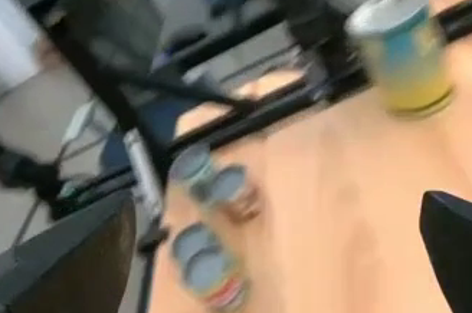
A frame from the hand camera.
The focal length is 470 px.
L/R offset from the gripper to the can located at (393, 29): Right: 11.0 cm.
the can located at (393, 29) ahead of fingertips along the tool axis: 27.9 cm.
